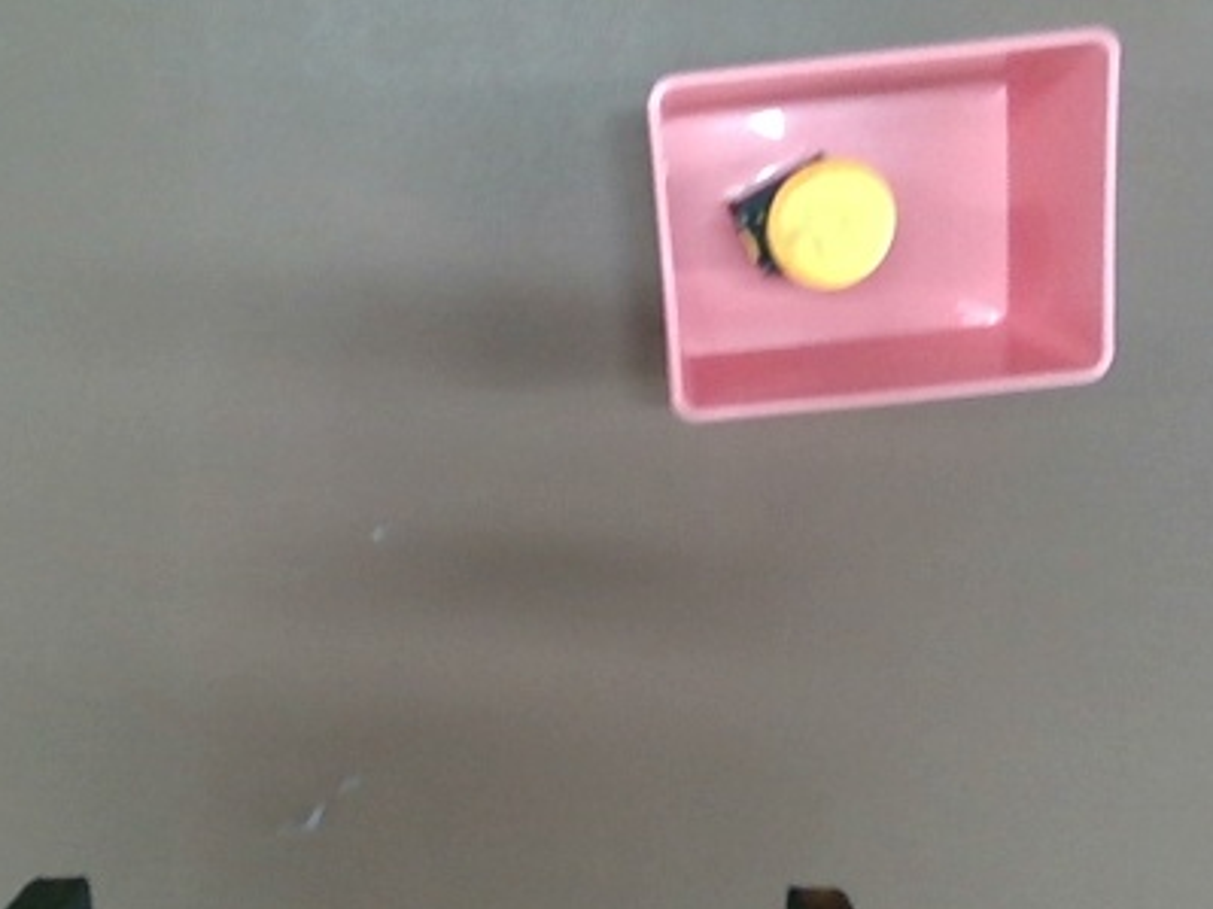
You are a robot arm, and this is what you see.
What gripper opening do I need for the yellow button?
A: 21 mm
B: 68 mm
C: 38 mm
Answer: C
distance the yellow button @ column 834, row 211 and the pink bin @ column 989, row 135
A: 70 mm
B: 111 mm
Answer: B
